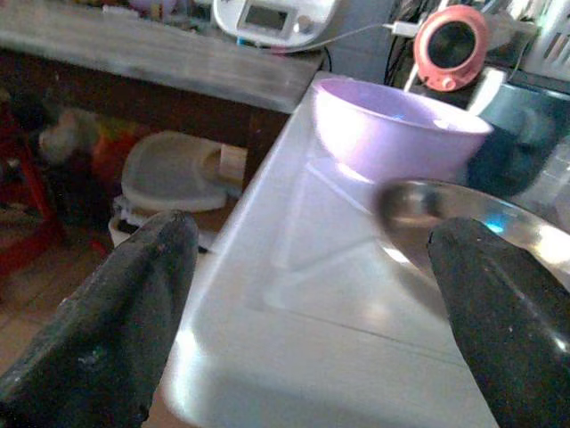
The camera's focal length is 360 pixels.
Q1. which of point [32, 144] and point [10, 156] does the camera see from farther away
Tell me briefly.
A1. Comparing point [10, 156] and point [32, 144], the more distant object is point [32, 144].

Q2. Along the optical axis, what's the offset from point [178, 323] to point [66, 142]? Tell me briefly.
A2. Point [66, 142] sits deeper in the scene than point [178, 323], by 1.000 m.

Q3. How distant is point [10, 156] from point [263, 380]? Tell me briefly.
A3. Point [263, 380] and point [10, 156] sit about 0.999 m from each other.

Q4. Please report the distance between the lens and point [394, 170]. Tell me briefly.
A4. Looking through the camera, point [394, 170] is about 0.258 m away.

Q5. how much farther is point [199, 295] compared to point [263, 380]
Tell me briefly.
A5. The depth gap between point [263, 380] and the farther point [199, 295] is 0.032 m.

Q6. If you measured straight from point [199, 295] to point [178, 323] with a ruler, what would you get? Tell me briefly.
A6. The real-world distance between point [199, 295] and point [178, 323] is approximately 0.076 m.

